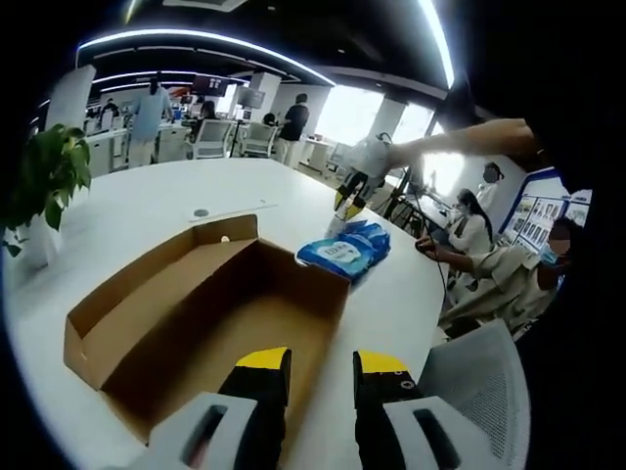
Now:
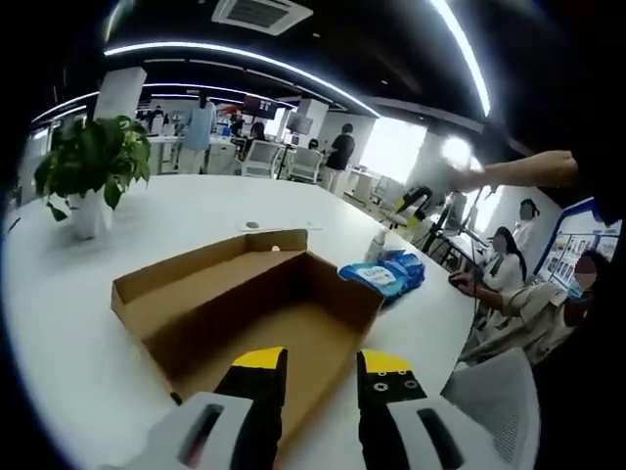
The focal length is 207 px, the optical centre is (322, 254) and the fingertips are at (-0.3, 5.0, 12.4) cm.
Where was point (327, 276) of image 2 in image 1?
[284, 264]
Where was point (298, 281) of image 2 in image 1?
[255, 272]
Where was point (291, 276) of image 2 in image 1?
[247, 268]
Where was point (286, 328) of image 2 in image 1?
[251, 327]
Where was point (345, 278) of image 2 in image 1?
[305, 262]
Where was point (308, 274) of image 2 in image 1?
[264, 263]
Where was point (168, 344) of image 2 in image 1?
[130, 378]
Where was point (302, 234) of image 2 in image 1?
[252, 220]
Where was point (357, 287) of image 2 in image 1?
[320, 273]
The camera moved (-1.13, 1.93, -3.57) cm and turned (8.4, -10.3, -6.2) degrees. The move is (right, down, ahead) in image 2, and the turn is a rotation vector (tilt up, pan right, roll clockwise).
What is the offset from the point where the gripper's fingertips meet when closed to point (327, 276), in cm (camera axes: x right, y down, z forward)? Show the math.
Same point in image 1: (284, 264)
Lens distortion: small
Without the rotation = (284, 264) rotated by (-8.4, 10.3, 6.2) degrees = (319, 292)
Parallax in y = 292 − 276 = 16 px
Pixels from centre = 292 − 254 = 38 px
Depth = (focal length × move down − pixels from centre × move ahead) ÷ parallax = (207 × 1.93 − 38 × (-3.57)) ÷ 16 = (399.51 − (-135.66)) ÷ 16 = 535.17 ÷ 16 = 33.4 cm
Right of the camera = (x − centre x) × depth ÷ focal length = (327 − 322) × 33.4 ÷ 207 = 0.8 cm
Down from the camera = (y − centre y) × depth ÷ focal length = (276 − 254) × 33.4 ÷ 207 = 3.5 cm
From the fingertips = (right, down, depth) − fingertips = (0.8, 3.5, 33.4) − (-0.3, 5.0, 12.4) = (1.1, -1.5, 21.0) cm
Between the fingers? no
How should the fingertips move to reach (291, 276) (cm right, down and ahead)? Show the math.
Same point in image 1: (247, 268)
Lens distortion: small
Without the rotation = (247, 268) rotated by (-8.4, 10.3, 6.2) degrees = (283, 292)
Parallax in y = 292 − 276 = 16 px
Pixels from centre = 292 − 254 = 38 px
Depth = (focal length × move down − pixels from centre × move ahead) ÷ parallax = (207 × 1.93 − 38 × (-3.57)) ÷ 16 = (399.51 − (-135.66)) ÷ 16 = 535.17 ÷ 16 = 33.4 cm
Right of the camera = (x − centre x) × depth ÷ focal length = (291 − 322) × 33.4 ÷ 207 = -5.0 cm
Down from the camera = (y − centre y) × depth ÷ focal length = (276 − 254) × 33.4 ÷ 207 = 3.5 cm
From the fingertips = (right, down, depth) − fingertips = (-5.0, 3.5, 33.4) − (-0.3, 5.0, 12.4) = (-4.7, -1.5, 21.0) cm
Between the fingers? no
